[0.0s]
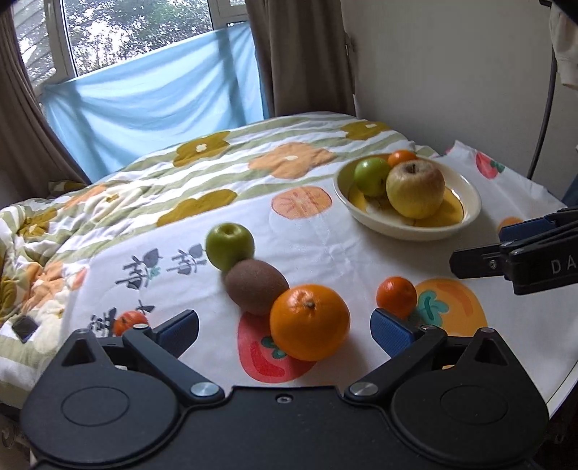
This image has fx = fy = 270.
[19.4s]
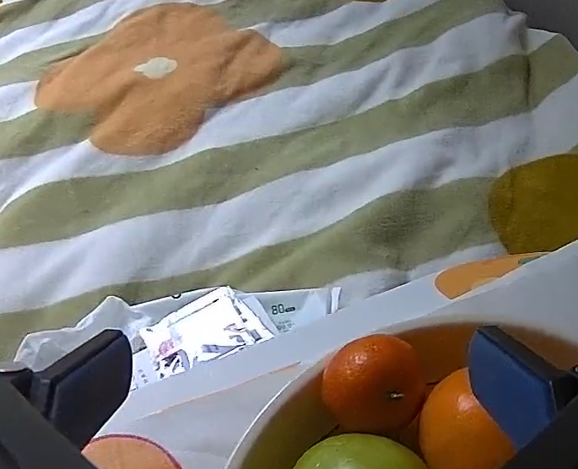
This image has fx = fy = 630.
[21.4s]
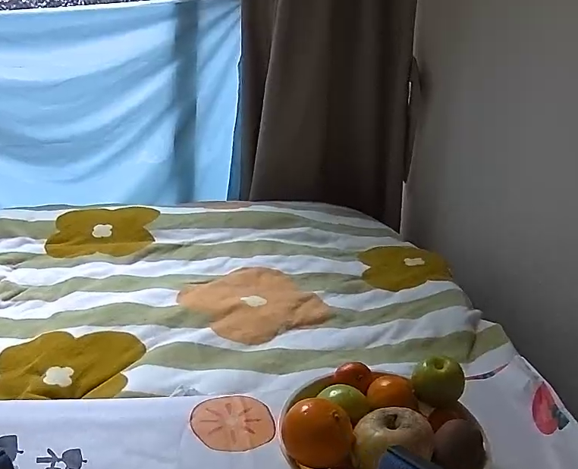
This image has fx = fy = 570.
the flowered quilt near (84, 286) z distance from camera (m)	1.103
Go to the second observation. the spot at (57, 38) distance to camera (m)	0.769
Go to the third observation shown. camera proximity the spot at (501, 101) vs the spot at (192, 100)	spot at (501, 101)
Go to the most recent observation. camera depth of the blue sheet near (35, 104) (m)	1.576
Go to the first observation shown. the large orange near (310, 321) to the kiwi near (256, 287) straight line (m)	0.068
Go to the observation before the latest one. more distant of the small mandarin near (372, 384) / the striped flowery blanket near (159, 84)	striped flowery blanket
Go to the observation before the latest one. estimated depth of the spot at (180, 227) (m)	0.572
